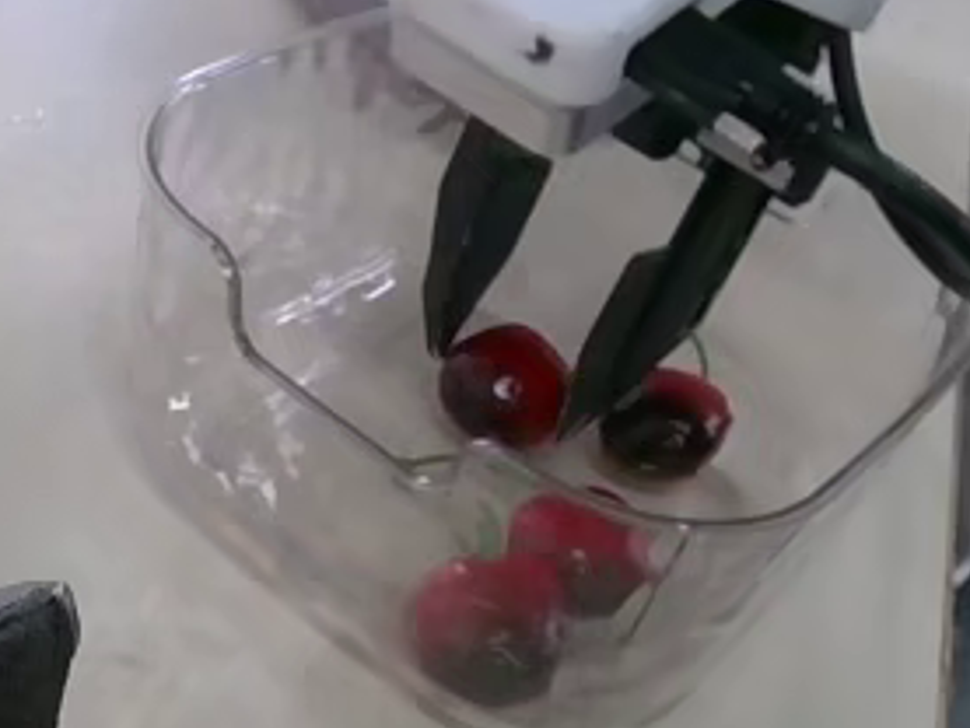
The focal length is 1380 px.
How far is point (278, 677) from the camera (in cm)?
27.1
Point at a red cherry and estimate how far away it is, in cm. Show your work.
Location: (506, 376)
Opposite edges: (439, 386), (565, 386)
Apparent size = 565 − 439 = 126 px
True size ≈ 3.0 cm
Depth = focal length × true size ÷ apparent size = 1380 × 3.0 ÷ 126 = 32.9 cm
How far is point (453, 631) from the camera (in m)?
0.275
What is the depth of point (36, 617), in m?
0.094
